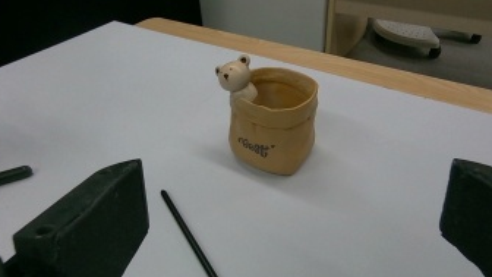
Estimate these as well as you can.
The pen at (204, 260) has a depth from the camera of 23.8 centimeters.
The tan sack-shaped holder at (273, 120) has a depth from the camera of 26.0 centimeters.
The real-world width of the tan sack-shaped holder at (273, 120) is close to 7.2 centimeters.
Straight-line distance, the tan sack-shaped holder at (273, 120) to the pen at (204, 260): 12.0 centimeters.
